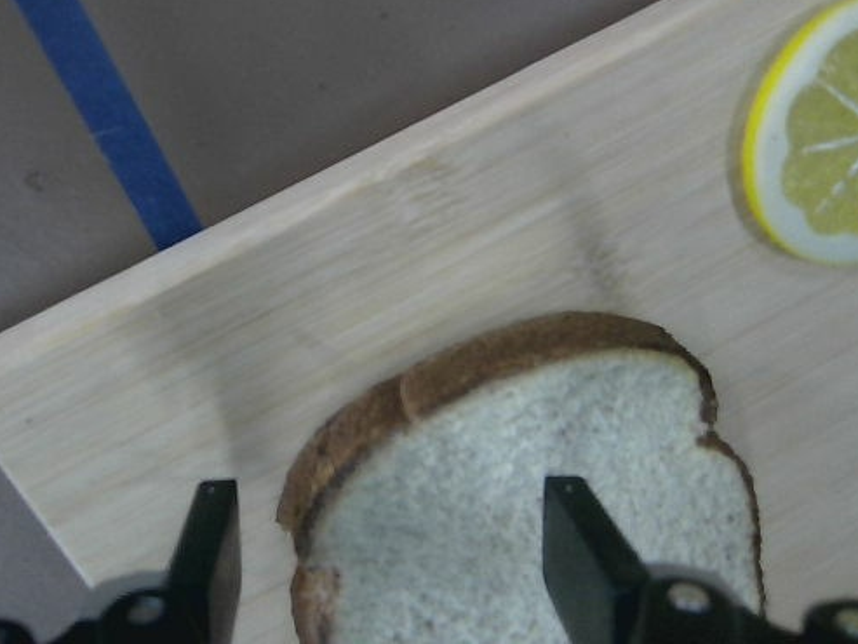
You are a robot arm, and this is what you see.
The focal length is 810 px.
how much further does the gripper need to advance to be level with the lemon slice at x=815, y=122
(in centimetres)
1.2 centimetres more.
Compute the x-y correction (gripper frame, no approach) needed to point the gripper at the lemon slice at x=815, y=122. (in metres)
The gripper should go 0.086 metres right and 0.078 metres up.
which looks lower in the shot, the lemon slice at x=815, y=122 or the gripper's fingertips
The gripper's fingertips are lower in the shot.
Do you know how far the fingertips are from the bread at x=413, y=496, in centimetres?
About 0.6 centimetres from the bread at x=413, y=496.
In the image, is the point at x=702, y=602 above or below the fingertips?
The point at x=702, y=602 appears below the fingertips in the image.
